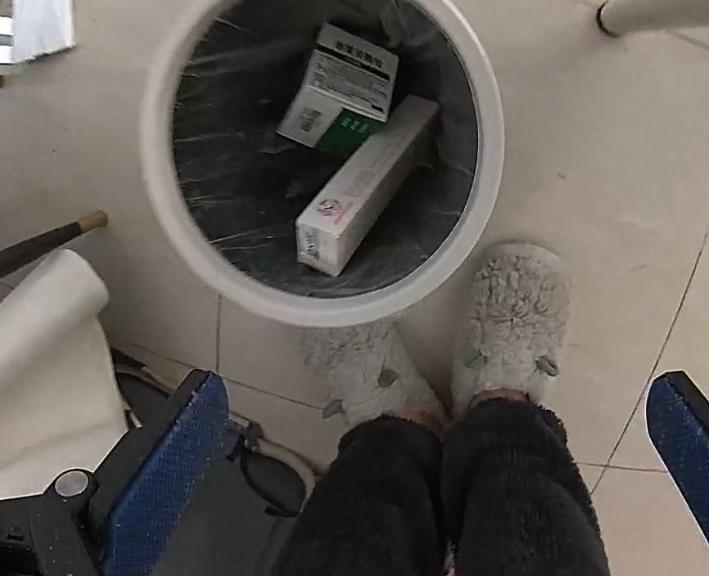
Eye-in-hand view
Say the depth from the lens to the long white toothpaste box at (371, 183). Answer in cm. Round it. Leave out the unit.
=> 39
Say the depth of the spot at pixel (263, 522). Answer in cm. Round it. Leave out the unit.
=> 64
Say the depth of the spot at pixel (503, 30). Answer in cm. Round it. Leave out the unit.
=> 48
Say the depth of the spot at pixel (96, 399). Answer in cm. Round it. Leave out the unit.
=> 59
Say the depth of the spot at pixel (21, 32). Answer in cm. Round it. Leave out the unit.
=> 59
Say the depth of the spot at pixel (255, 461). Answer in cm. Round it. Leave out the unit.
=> 74
